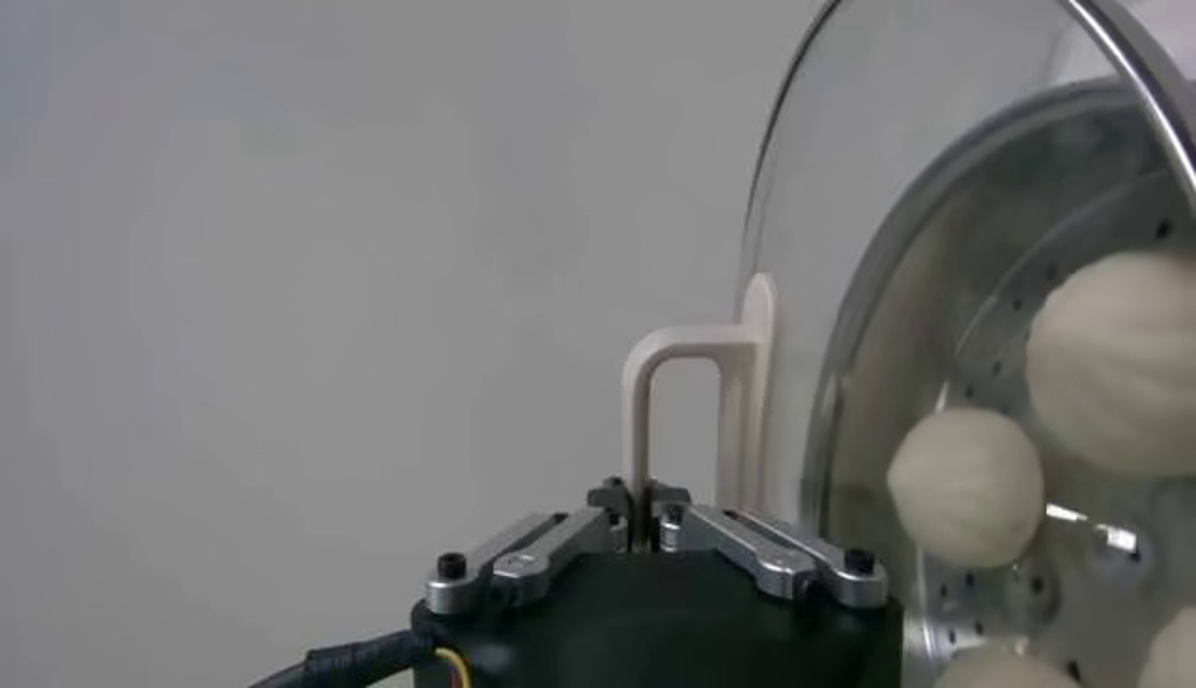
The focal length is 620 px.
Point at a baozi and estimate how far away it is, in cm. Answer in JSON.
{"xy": [967, 487], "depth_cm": 28.6}
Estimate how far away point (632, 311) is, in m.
0.551
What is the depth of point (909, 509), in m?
0.303
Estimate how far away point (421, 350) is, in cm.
57.4
